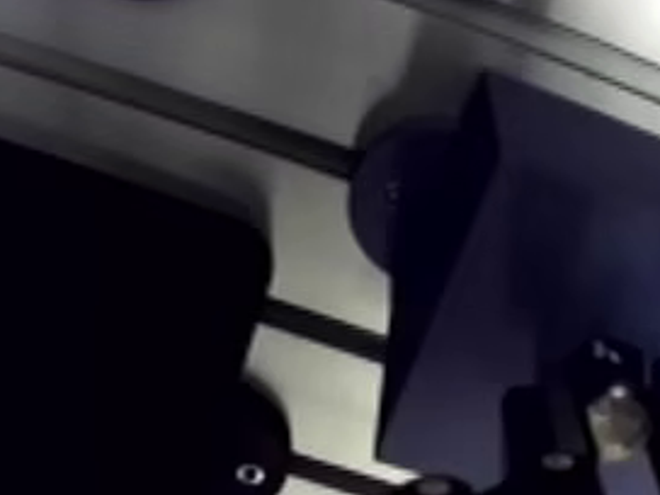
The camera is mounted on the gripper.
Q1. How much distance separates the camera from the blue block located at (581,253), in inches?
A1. 6.8 in

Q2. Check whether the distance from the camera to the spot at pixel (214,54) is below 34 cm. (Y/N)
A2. Y

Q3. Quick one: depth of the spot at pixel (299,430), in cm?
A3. 28.5 cm

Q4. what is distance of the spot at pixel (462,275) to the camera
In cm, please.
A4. 17.5 cm

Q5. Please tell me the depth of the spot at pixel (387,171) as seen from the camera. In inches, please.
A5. 9.3 in

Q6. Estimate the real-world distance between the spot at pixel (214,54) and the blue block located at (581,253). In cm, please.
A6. 11.5 cm

